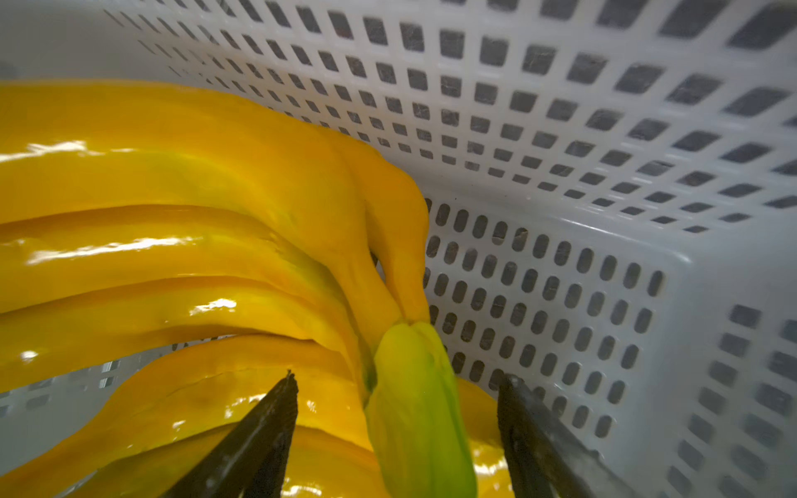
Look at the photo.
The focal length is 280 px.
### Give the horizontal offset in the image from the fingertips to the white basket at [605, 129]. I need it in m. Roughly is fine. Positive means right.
0.06

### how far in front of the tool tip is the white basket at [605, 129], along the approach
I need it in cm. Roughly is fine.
2

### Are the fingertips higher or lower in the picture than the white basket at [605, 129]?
lower

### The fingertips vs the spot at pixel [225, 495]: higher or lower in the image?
higher

